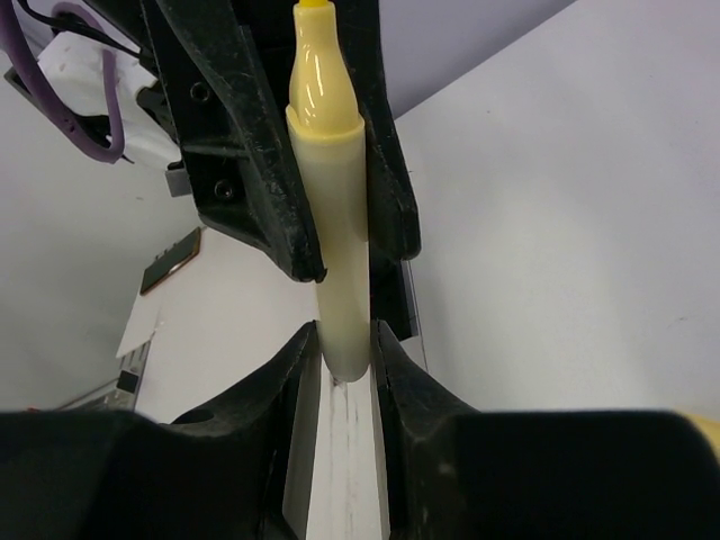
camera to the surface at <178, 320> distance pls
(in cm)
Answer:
74.1cm, roughly.
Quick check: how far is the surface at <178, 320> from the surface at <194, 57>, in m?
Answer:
The distance is about 0.700m.
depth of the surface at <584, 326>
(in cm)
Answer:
It's about 32.6cm away.
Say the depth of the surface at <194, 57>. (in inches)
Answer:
Approximately 4.2in.
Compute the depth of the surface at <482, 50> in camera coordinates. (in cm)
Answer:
60.0cm or so.
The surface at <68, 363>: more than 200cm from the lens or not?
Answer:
no
